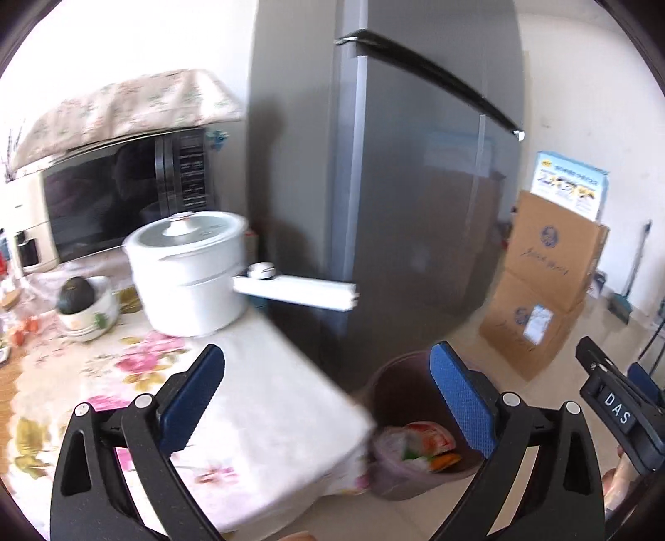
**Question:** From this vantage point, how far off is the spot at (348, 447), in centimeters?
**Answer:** 26.7

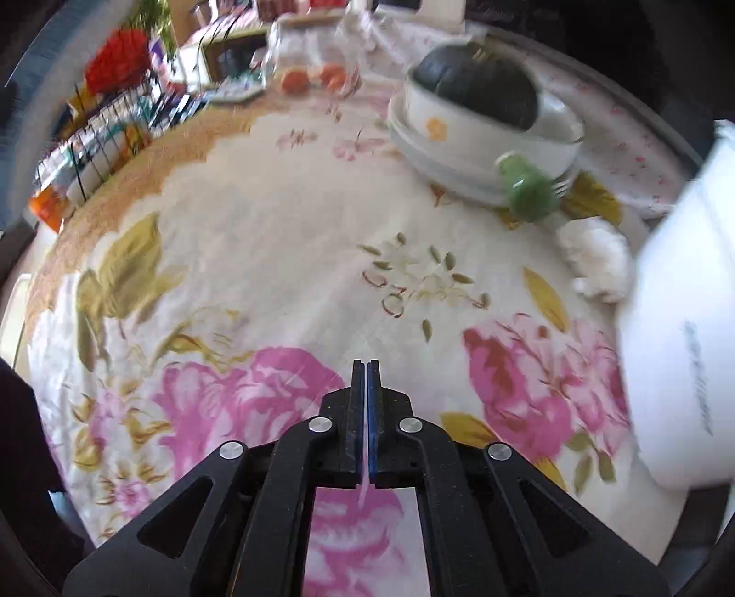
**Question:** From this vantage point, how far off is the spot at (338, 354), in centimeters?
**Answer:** 15.1

